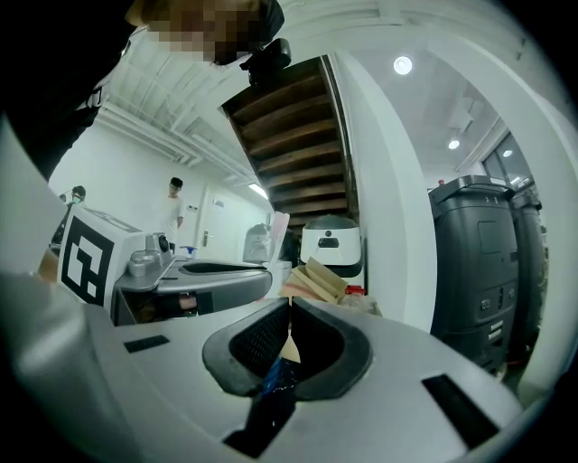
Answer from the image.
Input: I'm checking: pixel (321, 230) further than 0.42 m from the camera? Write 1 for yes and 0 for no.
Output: 1
